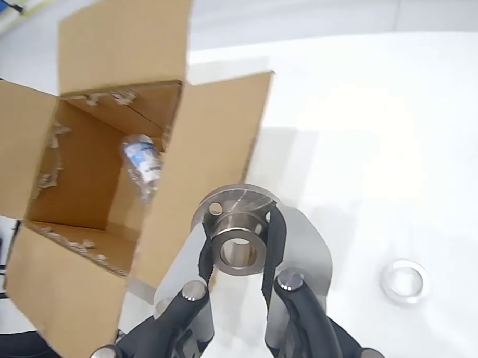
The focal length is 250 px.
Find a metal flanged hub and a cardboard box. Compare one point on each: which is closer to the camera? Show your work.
Metal flanged hub: pixel (233, 214), depth ≈ 12.6 cm
Cardboard box: pixel (124, 44), depth ≈ 32.4 cm
Compare the depths: 12.6 < 32.4
Closer to the camera: metal flanged hub
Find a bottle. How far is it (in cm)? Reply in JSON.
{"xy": [142, 161], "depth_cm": 45.7}
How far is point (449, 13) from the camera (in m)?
0.87
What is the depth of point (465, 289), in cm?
27.1
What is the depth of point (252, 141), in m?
0.22
